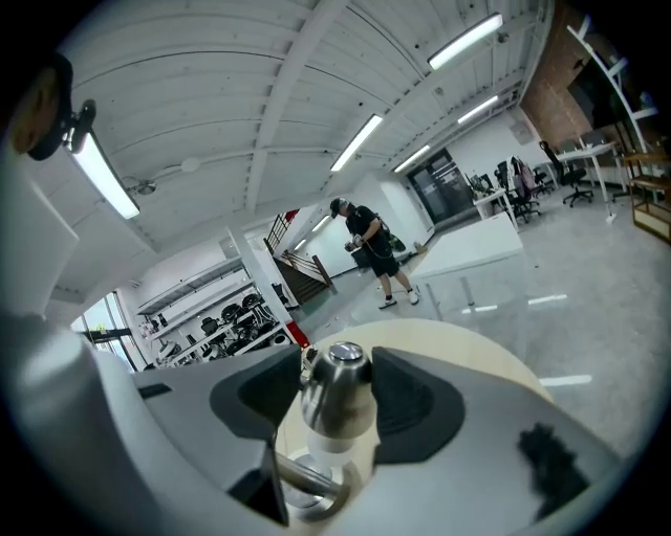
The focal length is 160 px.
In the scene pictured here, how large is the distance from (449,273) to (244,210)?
3.481 metres

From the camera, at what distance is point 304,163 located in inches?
102.27

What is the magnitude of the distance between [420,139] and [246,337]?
19.562ft

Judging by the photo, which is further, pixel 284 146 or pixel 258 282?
pixel 258 282

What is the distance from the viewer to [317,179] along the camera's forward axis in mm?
3394

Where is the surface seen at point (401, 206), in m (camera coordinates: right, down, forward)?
(1.870, -1.919, 4.365)

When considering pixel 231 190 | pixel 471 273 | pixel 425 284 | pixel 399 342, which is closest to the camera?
pixel 399 342

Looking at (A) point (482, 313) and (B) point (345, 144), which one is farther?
(B) point (345, 144)

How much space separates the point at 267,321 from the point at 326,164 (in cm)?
323.3

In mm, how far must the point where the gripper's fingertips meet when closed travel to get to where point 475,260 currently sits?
839

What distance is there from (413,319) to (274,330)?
2203 millimetres

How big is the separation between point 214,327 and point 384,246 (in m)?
4.963

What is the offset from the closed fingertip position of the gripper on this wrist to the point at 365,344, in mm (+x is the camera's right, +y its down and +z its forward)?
(108, 228, 454)

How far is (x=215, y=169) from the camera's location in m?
1.570

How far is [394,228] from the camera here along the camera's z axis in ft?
14.449

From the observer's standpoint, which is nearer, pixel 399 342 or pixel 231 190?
pixel 399 342

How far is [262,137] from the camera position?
1.471 meters

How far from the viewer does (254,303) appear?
2.235m

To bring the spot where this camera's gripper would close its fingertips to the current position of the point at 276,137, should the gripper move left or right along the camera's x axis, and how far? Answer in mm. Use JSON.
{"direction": "left", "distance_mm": 838}

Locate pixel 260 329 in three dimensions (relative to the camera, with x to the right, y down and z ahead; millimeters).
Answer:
(-1221, 920, 2245)

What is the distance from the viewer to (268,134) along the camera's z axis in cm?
141.4

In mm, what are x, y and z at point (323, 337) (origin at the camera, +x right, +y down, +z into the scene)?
(-265, 1175, 2635)

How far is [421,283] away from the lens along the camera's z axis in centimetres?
86.4

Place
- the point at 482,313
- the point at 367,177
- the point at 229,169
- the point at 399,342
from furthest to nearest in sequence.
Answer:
the point at 367,177 > the point at 229,169 > the point at 482,313 > the point at 399,342

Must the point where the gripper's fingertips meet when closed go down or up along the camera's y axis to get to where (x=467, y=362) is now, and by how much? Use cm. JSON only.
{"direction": "down", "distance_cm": 14.9}

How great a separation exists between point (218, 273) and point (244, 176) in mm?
1648

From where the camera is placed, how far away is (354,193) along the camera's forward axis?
15.593 ft
